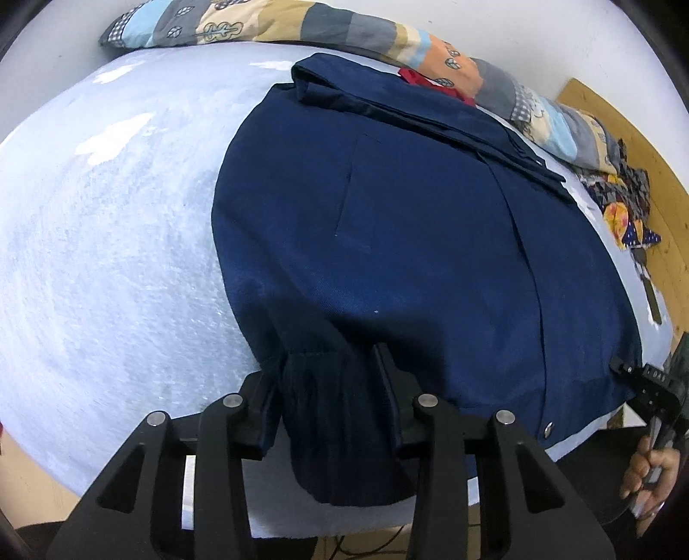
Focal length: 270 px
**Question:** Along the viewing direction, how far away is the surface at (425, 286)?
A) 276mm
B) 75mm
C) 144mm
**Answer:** C)

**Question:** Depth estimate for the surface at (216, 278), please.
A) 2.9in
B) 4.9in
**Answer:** B)

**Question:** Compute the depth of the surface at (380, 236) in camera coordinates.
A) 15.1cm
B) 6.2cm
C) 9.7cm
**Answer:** A)

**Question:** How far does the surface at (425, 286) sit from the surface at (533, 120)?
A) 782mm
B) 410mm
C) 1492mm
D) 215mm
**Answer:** A)

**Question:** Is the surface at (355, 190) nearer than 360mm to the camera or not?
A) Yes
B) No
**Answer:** A)

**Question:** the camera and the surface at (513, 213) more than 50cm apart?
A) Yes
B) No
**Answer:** B)

